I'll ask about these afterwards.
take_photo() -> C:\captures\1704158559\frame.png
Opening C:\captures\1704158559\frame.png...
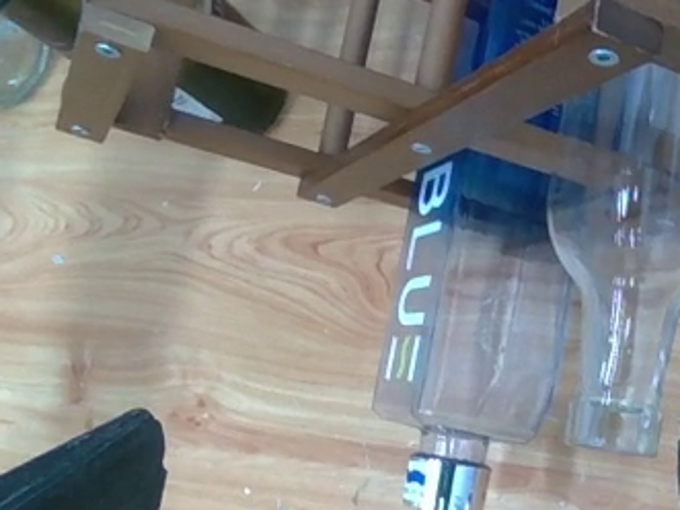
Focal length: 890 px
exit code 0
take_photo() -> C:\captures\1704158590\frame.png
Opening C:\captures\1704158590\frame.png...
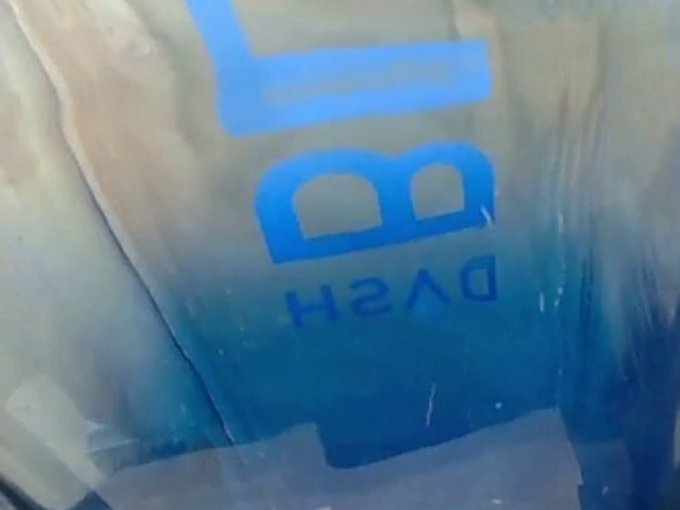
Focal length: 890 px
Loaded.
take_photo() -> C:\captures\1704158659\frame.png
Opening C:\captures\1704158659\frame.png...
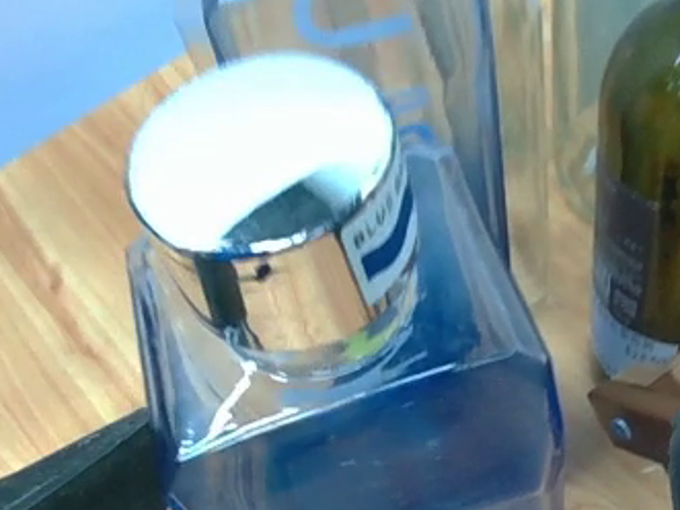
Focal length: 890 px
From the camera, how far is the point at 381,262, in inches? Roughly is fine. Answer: 4 inches
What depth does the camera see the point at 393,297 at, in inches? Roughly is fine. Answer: 5 inches
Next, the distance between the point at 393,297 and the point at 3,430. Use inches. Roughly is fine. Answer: 16 inches
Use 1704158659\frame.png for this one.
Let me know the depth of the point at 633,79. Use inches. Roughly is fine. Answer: 11 inches
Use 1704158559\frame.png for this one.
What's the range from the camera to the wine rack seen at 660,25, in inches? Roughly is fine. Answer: 8 inches
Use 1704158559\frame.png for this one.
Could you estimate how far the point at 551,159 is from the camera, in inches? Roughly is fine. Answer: 13 inches
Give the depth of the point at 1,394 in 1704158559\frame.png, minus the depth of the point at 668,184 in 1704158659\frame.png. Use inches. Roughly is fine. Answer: 12 inches
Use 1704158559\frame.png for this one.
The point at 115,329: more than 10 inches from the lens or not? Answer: Yes
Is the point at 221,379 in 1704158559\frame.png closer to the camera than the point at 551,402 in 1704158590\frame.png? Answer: No
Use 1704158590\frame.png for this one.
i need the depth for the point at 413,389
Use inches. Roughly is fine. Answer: 3 inches
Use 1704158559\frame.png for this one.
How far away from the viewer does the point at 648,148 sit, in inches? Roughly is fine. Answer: 10 inches
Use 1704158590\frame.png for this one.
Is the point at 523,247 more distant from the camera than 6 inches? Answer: No
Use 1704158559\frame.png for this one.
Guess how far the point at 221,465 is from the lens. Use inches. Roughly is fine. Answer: 19 inches
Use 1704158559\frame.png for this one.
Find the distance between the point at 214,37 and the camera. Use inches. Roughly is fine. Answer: 11 inches
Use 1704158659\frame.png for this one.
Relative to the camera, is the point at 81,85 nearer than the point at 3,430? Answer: No
